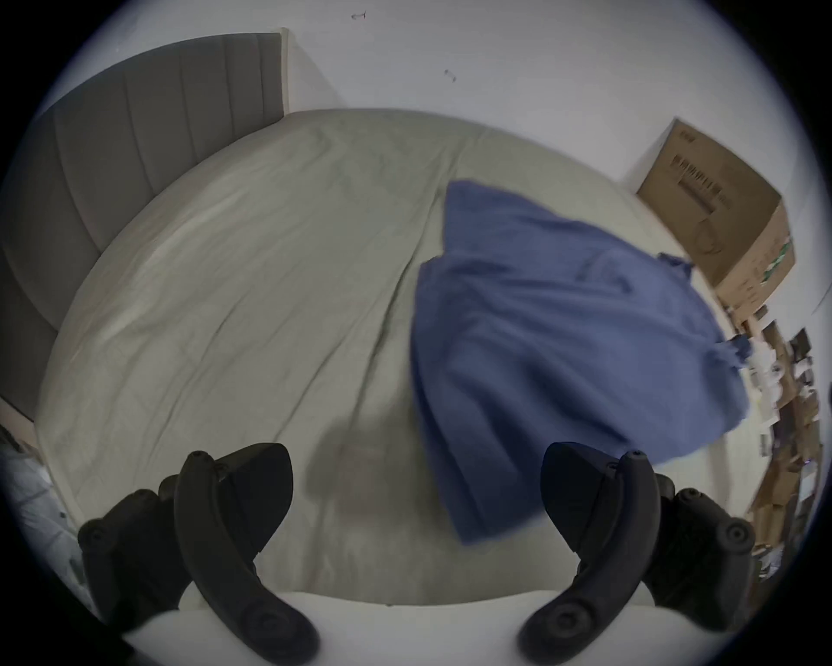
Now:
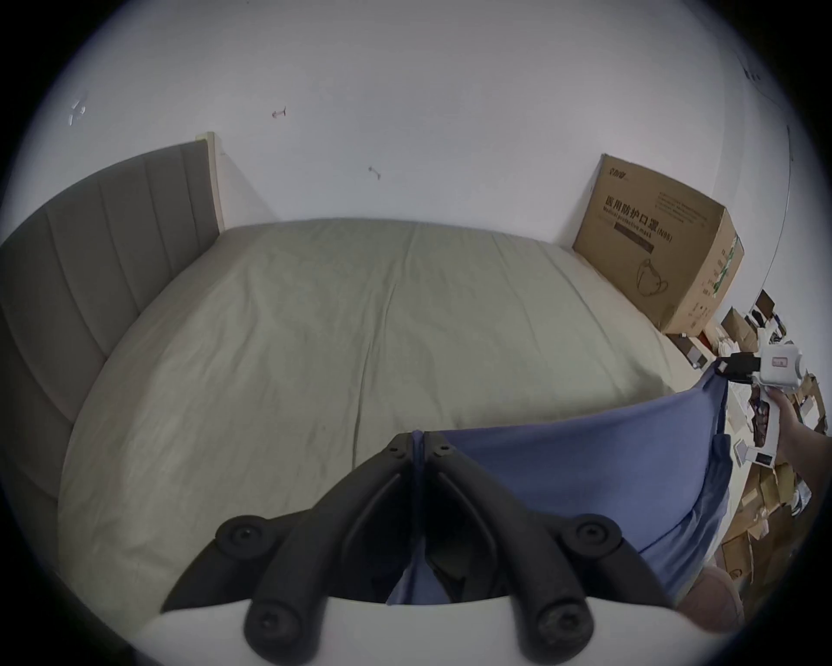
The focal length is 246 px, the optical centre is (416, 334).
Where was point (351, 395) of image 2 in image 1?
[433, 187]
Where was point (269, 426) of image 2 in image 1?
[336, 194]
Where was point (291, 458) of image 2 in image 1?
[357, 215]
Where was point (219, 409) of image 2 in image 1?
[278, 188]
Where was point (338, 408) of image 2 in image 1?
[418, 191]
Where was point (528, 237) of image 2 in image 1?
[594, 169]
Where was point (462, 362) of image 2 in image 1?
[542, 201]
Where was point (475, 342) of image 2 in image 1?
[552, 196]
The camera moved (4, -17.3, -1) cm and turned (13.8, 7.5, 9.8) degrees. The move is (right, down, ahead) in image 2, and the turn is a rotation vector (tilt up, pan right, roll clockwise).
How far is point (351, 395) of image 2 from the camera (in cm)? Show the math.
In image 1: (433, 187)
Lens distortion: too large to triangulate
Depth ≈ 28.5 cm
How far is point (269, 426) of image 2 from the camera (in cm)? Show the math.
In image 1: (336, 194)
Lens distortion: too large to triangulate
Depth ≈ 23.7 cm
